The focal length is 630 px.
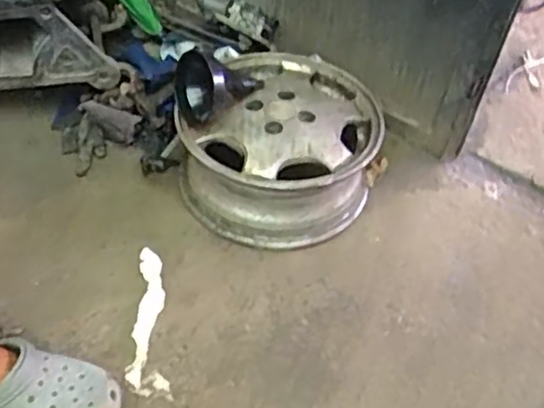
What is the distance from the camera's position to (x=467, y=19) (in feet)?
3.780

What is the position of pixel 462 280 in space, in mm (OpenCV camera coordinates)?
(361, 145, 1203)

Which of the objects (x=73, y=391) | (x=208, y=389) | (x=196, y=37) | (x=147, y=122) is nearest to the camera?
(x=73, y=391)

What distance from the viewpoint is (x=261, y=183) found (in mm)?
1059

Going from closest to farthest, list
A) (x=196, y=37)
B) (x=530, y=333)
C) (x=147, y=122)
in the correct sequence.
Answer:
1. (x=530, y=333)
2. (x=147, y=122)
3. (x=196, y=37)

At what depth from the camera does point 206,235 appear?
118.9cm

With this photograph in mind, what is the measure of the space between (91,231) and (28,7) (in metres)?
0.425

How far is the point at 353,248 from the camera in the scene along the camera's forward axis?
122.8 cm

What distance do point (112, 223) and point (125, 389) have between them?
34.8cm

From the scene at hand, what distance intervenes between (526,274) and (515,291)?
45mm

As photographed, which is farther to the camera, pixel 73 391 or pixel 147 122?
pixel 147 122

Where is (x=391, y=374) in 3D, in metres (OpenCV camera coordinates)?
(0.196, 0.279, 1.039)

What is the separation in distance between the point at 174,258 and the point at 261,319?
0.196 metres

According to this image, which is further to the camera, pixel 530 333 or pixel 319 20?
pixel 319 20

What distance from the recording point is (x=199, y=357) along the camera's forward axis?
1.020 meters

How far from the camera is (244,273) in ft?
3.744

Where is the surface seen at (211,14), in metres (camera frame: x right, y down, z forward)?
(-0.134, -0.423, 1.418)

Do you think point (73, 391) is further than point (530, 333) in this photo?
No

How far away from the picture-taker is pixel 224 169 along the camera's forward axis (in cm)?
109.2

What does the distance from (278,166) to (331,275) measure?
231mm

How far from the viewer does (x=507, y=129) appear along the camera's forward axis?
1437 mm

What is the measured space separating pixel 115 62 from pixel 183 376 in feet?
2.196

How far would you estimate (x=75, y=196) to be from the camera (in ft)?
4.068
